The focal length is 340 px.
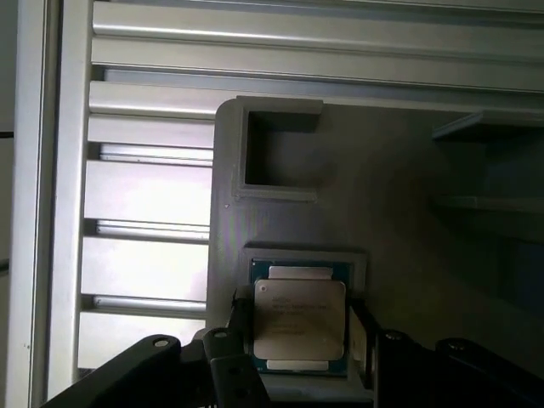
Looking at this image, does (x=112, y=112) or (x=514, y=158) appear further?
(x=112, y=112)

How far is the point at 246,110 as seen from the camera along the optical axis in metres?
0.127

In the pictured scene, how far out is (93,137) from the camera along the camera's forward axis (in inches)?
6.74

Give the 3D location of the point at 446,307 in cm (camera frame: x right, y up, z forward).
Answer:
(8.8, -5.0, 16.8)

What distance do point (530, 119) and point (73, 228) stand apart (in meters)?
0.213

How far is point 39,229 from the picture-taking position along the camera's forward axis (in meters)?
0.172

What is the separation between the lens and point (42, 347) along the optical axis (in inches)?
6.95

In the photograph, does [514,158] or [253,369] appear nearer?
[253,369]

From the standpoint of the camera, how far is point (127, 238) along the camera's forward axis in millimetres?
174

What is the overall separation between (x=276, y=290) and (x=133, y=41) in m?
0.143

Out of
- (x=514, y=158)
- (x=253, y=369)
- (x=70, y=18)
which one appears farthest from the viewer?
(x=70, y=18)

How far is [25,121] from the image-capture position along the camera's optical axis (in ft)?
0.553

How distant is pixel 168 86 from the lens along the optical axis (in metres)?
0.171

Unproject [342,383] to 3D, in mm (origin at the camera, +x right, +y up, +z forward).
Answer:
(33, -83, 158)

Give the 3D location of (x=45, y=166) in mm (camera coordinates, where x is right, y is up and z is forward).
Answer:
(-118, 22, 173)

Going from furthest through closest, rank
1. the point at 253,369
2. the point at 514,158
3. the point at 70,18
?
the point at 70,18, the point at 514,158, the point at 253,369

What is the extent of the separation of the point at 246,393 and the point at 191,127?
0.131 meters

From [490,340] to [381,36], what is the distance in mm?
164

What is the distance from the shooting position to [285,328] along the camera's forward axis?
0.156 metres

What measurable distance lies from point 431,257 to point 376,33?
0.117 metres

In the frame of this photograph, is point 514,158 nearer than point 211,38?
Yes

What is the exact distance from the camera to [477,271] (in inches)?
6.57

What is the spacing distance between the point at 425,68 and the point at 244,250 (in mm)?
130
